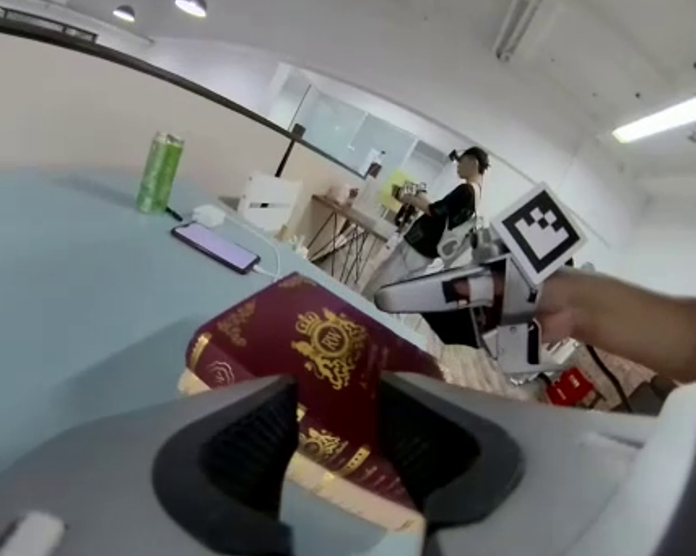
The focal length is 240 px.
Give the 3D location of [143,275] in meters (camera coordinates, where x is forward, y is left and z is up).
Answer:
(0.251, 0.258, -0.002)

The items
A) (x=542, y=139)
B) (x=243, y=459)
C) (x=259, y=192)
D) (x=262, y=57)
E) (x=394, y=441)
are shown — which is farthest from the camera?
(x=262, y=57)

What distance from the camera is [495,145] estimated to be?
2601 mm

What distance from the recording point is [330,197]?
1.757 meters

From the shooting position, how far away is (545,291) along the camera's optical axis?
181mm

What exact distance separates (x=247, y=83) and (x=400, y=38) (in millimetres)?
2616

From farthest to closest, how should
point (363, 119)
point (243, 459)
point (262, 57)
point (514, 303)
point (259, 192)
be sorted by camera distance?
point (363, 119) → point (262, 57) → point (259, 192) → point (514, 303) → point (243, 459)

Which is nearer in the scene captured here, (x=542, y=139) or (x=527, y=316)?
(x=527, y=316)

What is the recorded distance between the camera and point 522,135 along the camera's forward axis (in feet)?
8.105

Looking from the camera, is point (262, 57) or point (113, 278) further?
point (262, 57)

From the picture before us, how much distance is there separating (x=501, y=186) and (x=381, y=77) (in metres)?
2.164

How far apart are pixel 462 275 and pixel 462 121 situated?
340.8 centimetres

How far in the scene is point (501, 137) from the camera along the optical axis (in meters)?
2.548

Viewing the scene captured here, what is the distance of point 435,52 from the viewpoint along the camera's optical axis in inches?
92.52

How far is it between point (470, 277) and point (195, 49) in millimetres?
6076

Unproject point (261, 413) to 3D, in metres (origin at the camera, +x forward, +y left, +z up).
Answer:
(0.073, 0.028, -0.046)

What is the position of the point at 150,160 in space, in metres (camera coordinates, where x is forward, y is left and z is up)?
(0.312, 0.339, 0.197)

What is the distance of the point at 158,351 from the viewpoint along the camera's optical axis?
195 millimetres

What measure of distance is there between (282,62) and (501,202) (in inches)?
150.45

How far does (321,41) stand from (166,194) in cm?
390.5

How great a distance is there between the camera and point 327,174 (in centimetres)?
160.6

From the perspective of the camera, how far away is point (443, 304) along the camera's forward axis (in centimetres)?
20.6

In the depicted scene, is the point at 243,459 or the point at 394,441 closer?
the point at 243,459
